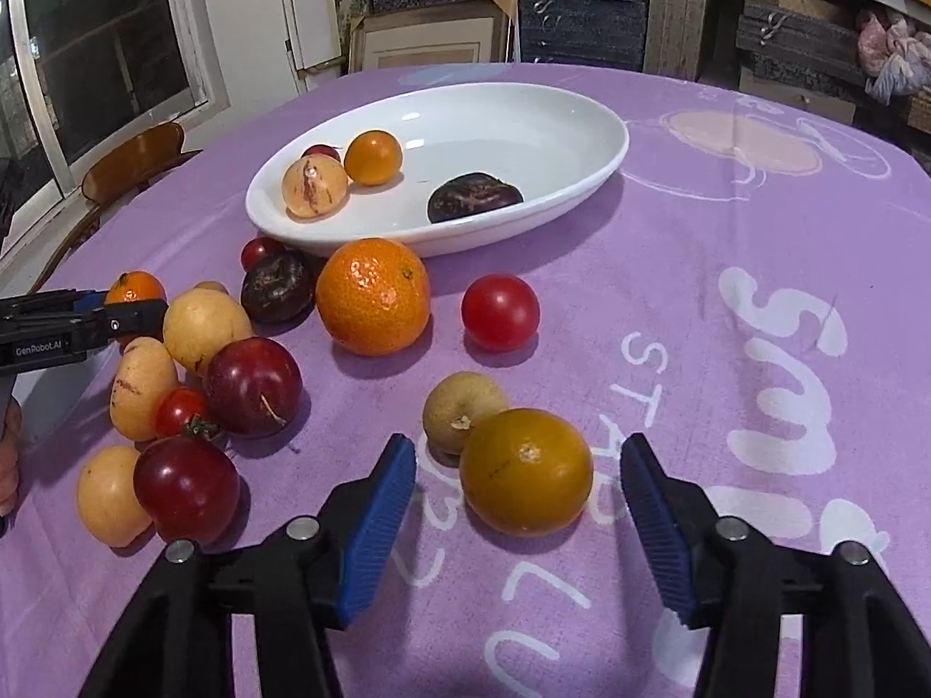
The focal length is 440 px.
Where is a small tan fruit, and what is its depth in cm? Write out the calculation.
Position in the image: (463, 411)
Opposite edges: (427, 441), (490, 377)
Apparent size = sqrt((490 - 427)^2 + (441 - 377)^2) = 90 px
Physical size ≈ 3.0 cm
Depth = focal length * physical size / apparent size = 440 * 3.0 / 90 = 14.7 cm
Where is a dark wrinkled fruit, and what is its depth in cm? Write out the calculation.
Position in the image: (476, 198)
Opposite edges: (428, 205), (509, 185)
Apparent size = sqrt((509 - 428)^2 + (205 - 185)^2) = 83 px
Physical size ≈ 4.3 cm
Depth = focal length * physical size / apparent size = 440 * 4.3 / 83 = 22.8 cm
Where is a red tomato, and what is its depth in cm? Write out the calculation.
Position in the image: (500, 313)
Opposite edges: (460, 313), (540, 313)
Apparent size = 540 - 460 = 80 px
Physical size ≈ 3.1 cm
Depth = focal length * physical size / apparent size = 440 * 3.1 / 80 = 17.1 cm
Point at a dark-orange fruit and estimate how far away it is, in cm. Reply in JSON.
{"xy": [528, 470], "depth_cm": 11.0}
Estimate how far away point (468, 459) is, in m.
0.119
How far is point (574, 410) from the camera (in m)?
0.160
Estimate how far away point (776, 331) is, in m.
0.181
